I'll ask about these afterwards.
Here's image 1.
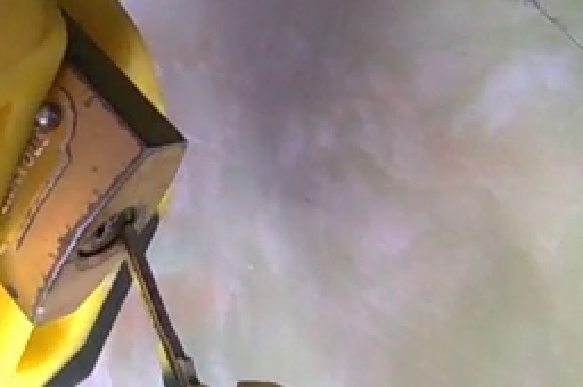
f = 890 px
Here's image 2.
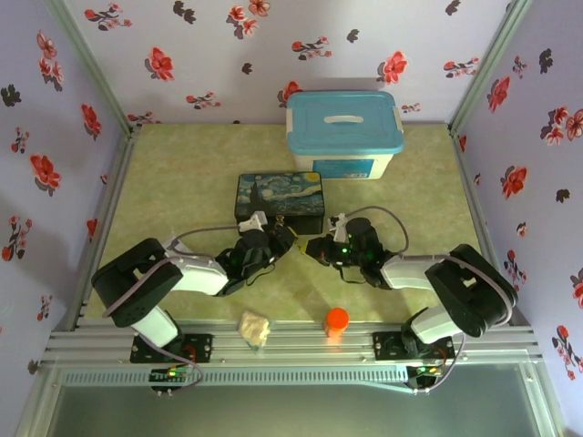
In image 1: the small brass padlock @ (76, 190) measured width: 1.6 cm.
